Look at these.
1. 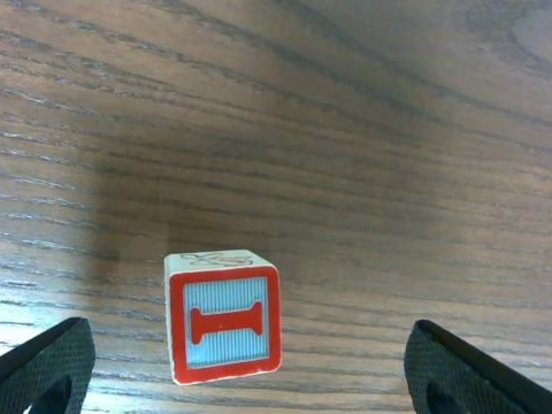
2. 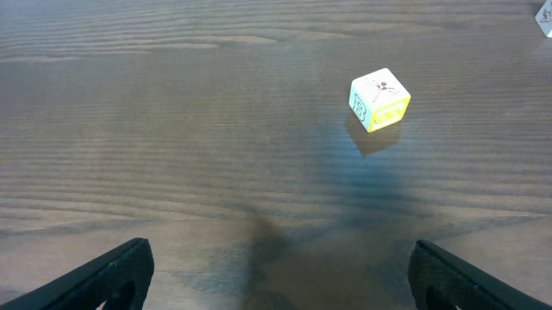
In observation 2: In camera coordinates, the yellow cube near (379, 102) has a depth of 8 inches.
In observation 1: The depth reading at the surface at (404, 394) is 6 inches.
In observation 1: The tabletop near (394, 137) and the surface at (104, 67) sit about 4 inches from each other.
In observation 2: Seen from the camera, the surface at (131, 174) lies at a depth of 9 inches.
